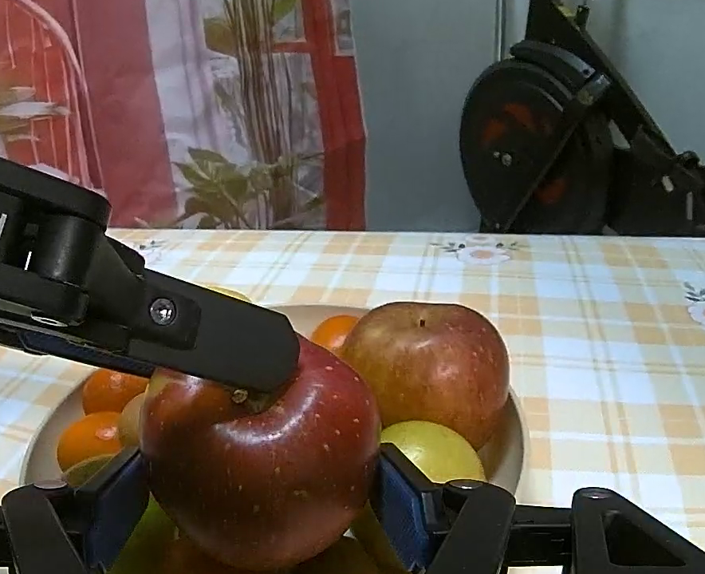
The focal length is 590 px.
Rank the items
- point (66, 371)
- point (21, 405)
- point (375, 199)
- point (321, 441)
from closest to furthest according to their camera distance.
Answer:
point (321, 441) → point (21, 405) → point (66, 371) → point (375, 199)

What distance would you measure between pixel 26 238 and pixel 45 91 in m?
0.75

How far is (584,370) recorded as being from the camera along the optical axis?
0.28 metres

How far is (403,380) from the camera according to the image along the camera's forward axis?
0.20m

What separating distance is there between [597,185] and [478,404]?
3.620ft

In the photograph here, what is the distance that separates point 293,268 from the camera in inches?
16.24

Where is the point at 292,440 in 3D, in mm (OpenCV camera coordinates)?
(-12, 30, 115)

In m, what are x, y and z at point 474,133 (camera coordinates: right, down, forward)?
(0.310, -0.377, 1.425)

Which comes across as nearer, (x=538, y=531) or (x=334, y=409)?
(x=538, y=531)

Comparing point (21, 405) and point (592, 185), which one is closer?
point (21, 405)

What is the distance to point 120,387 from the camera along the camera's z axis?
9.14 inches

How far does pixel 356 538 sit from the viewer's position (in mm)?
157

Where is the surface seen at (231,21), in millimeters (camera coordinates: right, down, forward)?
(-173, -410, 838)

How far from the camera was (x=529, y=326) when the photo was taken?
0.32 m

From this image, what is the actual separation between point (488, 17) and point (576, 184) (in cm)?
59.5

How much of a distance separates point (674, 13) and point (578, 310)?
3.826 ft

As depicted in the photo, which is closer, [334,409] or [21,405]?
[334,409]

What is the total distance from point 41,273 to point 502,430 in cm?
18.3

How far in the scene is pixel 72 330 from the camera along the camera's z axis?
83mm

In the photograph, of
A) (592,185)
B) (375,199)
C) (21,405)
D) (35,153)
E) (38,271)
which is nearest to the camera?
(38,271)

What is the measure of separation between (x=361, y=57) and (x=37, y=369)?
1303mm

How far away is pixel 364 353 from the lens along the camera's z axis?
210 millimetres

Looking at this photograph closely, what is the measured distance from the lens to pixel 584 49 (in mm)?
1088
